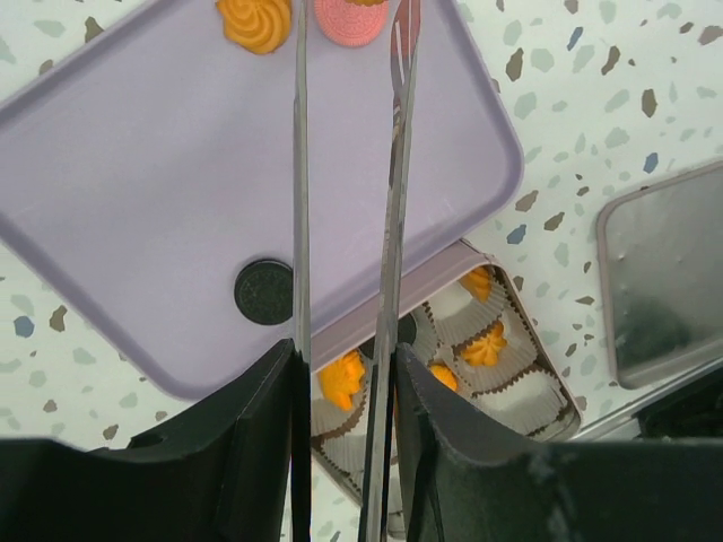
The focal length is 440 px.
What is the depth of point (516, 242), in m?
0.343
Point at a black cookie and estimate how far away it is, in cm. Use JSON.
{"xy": [264, 282], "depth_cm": 29.8}
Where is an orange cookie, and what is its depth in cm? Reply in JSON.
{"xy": [257, 25], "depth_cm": 24.9}
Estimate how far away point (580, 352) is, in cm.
39.4
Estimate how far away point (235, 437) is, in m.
0.076
